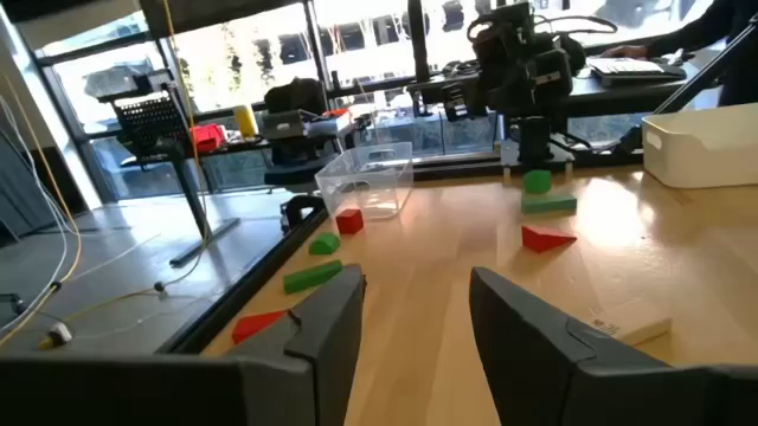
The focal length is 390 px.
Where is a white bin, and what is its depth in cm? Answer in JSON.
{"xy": [699, 142], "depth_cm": 51.3}
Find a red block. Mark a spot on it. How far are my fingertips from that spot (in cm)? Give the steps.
Where the fingertips would meet: pixel (418, 284), depth ≈ 11.0 cm
Red block: pixel (540, 238), depth ≈ 46.2 cm
Forward = object depth - fingertip depth = 46.2 - 11.0 = 35.2 cm
Right of the fingertips ≈ 18.1 cm
Down from the fingertips ≈ 0.6 cm
Straight-line distance = √(forward² + right² + down²) = √(35.2² + 18.1² + 0.6²) = 39.6 cm
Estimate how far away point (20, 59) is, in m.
3.56
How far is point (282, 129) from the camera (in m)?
2.10
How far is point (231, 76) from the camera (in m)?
3.30
